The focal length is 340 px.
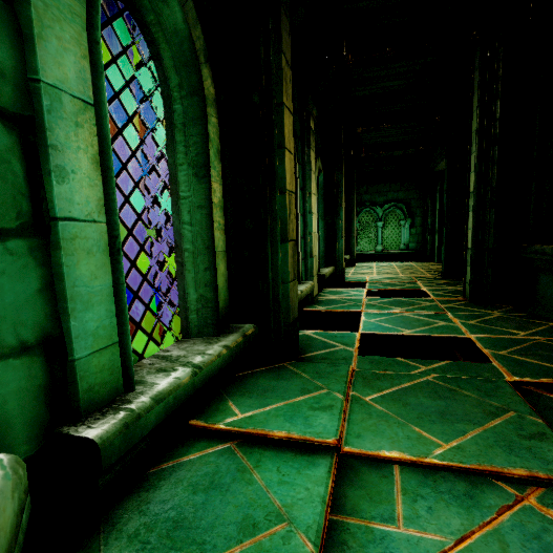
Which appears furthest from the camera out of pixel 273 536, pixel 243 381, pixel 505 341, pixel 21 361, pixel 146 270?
pixel 146 270

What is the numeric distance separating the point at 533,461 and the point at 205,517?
148 cm

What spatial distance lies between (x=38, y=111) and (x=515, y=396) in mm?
2829

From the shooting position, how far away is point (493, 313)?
4.37 m

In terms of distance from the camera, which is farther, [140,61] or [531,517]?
[140,61]

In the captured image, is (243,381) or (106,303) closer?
(106,303)

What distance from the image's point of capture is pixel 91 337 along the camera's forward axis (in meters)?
1.22

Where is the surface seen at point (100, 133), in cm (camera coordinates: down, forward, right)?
(-53, 127, -66)

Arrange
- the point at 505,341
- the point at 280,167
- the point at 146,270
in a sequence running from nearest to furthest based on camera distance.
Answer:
the point at 280,167 → the point at 505,341 → the point at 146,270

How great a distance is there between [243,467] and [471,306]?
4415 millimetres

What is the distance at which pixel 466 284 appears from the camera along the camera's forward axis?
5425 mm

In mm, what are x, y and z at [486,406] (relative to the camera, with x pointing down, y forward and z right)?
(796, 2018, 1277)

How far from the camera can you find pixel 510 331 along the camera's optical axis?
3503 mm

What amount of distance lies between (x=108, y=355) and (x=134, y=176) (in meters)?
13.6

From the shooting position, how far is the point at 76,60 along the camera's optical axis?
1190 millimetres

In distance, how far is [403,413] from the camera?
6.46 ft

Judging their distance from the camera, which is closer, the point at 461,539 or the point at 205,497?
the point at 461,539

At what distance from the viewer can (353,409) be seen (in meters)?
2.04

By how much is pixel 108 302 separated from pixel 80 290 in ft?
0.46

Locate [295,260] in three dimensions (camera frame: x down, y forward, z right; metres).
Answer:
(-0.13, 2.92, 0.16)

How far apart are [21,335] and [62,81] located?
2.74ft

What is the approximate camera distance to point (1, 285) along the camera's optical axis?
95cm

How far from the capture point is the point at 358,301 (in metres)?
5.44
